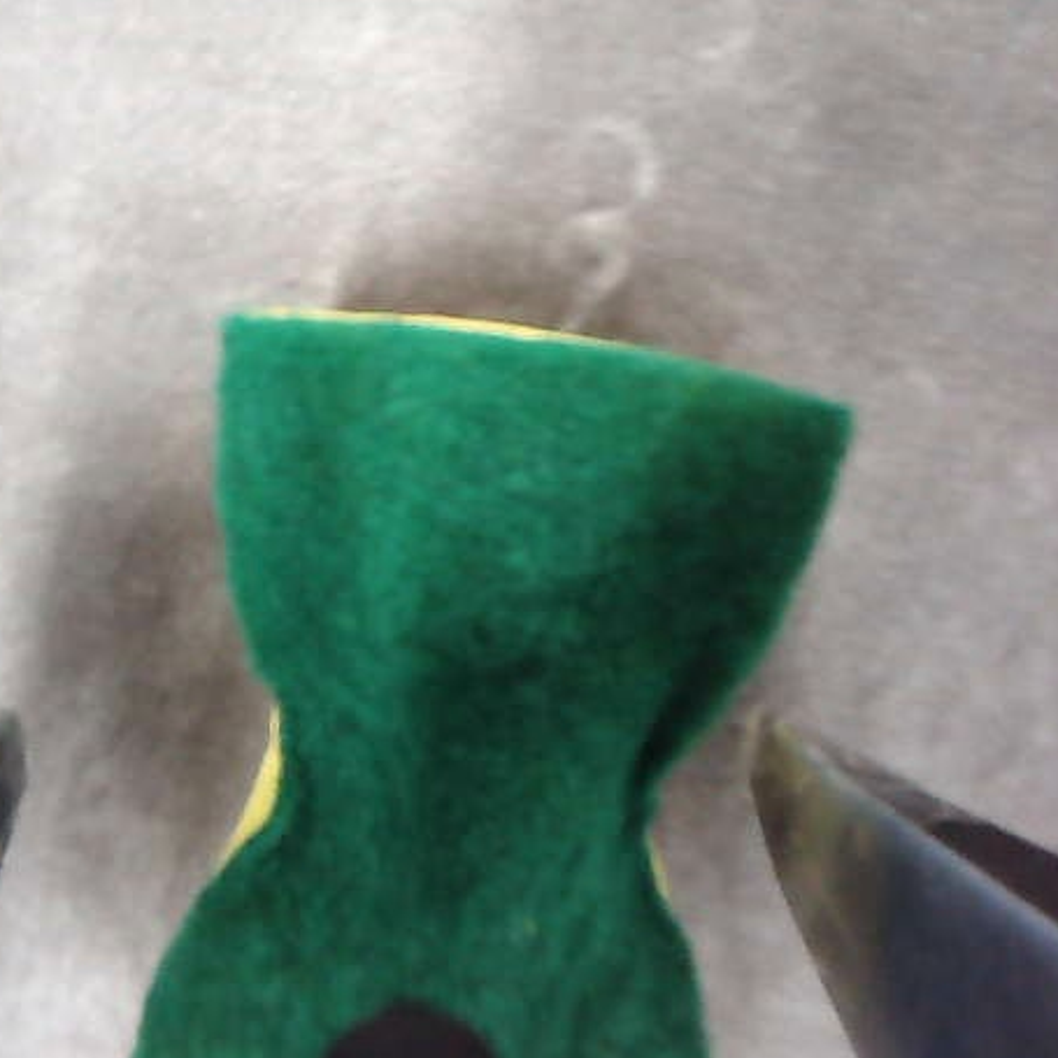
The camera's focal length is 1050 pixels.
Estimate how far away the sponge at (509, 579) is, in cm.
10.7
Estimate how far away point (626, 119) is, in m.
0.141
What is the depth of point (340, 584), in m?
0.109
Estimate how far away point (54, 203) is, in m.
0.144
